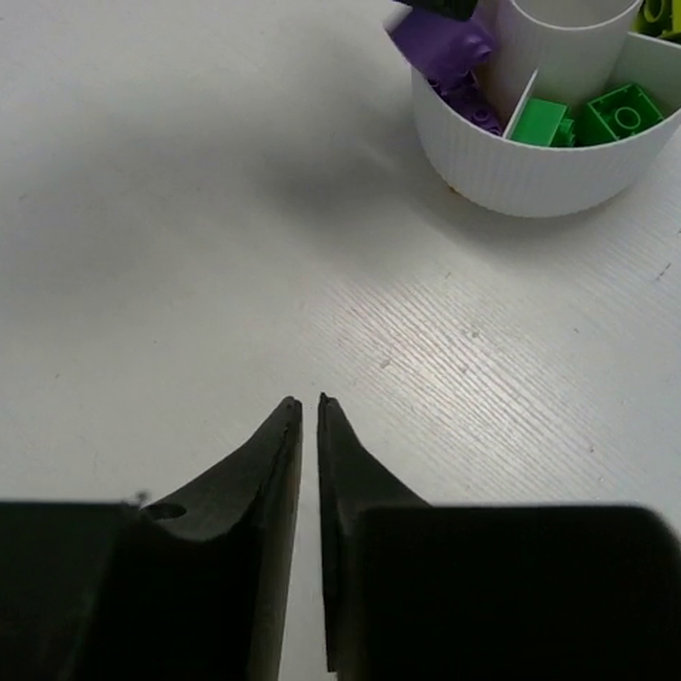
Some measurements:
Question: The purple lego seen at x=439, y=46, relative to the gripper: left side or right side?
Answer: Right.

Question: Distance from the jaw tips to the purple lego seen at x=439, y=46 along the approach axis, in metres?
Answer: 0.19 m.

